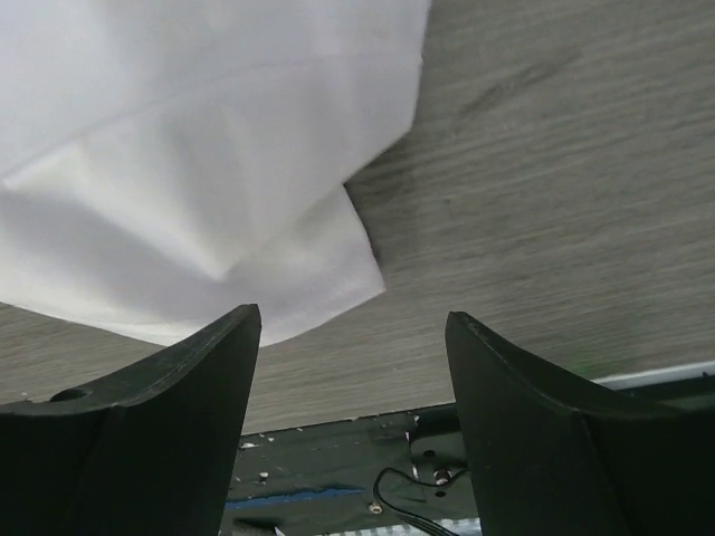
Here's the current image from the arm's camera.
<question>At what distance from the camera does the surface at (506, 347) appear?
a: 0.026 metres b: 0.104 metres c: 0.013 metres d: 0.052 metres</question>
<answer>b</answer>
<question>Verify: the surface at (593, 103) has smaller depth from the camera than the surface at (125, 392).
a: No b: Yes</question>
<answer>a</answer>
<question>How far does the surface at (356, 109) lie from the point of view of this shot?
a: 0.150 metres b: 0.297 metres</question>
<answer>a</answer>
<question>How far does the camera sit from the surface at (180, 125)?
a: 0.247 metres b: 0.153 metres</question>
<answer>b</answer>
<question>Going by depth from the camera, is the surface at (129, 185) the nearer one relative to the surface at (385, 314)?
a: No b: Yes</question>
<answer>b</answer>
<question>how far is the surface at (506, 347) from the surface at (125, 392) in real life
a: 0.081 metres b: 0.124 metres c: 0.053 metres</question>
<answer>a</answer>
<question>How far would I have to move to get from the surface at (593, 103) to the surface at (356, 109) in a straight line?
a: 0.045 metres b: 0.080 metres</question>
<answer>b</answer>
